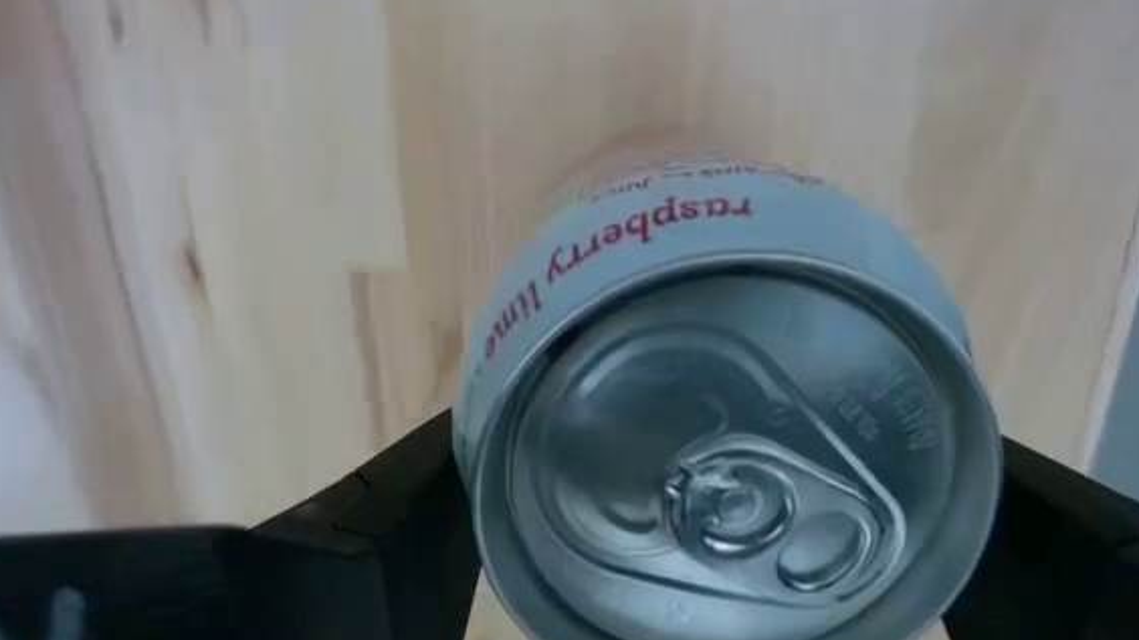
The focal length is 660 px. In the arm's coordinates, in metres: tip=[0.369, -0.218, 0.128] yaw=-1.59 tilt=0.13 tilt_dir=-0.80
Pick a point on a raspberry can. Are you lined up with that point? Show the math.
Raspberry can: at (723, 453)
Spot straight below the gripper: (704, 427)
Offset right in the image ≈ -0.004 m
Offset up in the image ≈ 0.011 m, ignoring height (the point only appears below the landing spot because of the viewpoint)
Image right, in the arm's axes = (cos(yaw), sin(yaw)) = (cos(-1.59), sin(-1.59)) = (-0.019, -1.000)
Image up, in the arm's axes = (-sin(yaw), cos(yaw)) = (1.000, -0.019)
Move = offset right * image right + offset up * image up = -0.004 * (-0.019, -1.000) + 0.011 * (1.000, -0.019) = (0.011, 0.004) m
Goal = tip + move = (0.369, -0.218) + (0.011, 0.004) = (0.380, -0.214) m
Distance to move = sqrt(0.011^2 + 0.004^2) = 0.012 m
Lined up (within 0.02 m)? 0.012 < 0.02, so yes
